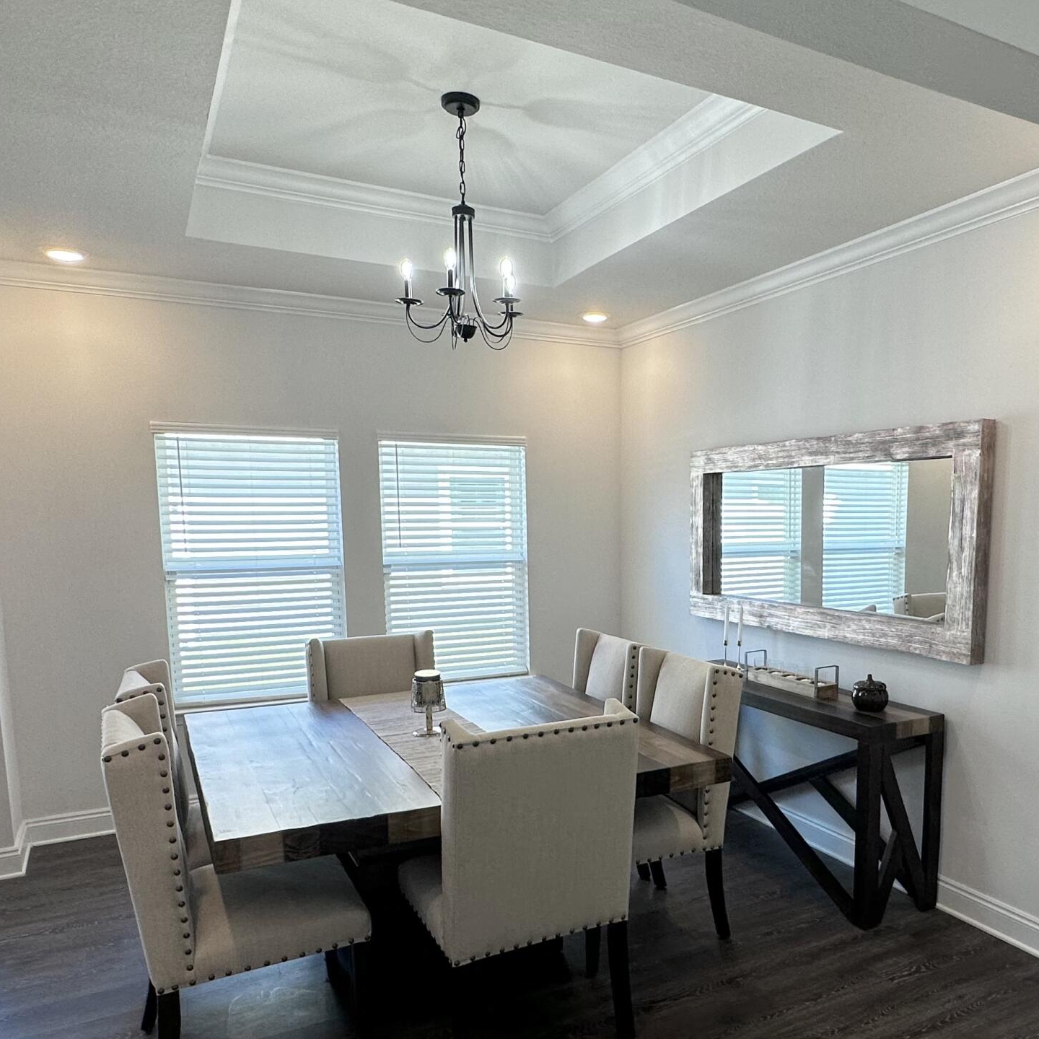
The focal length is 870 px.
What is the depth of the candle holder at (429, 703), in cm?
338.3
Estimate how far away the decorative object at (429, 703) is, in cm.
338.3
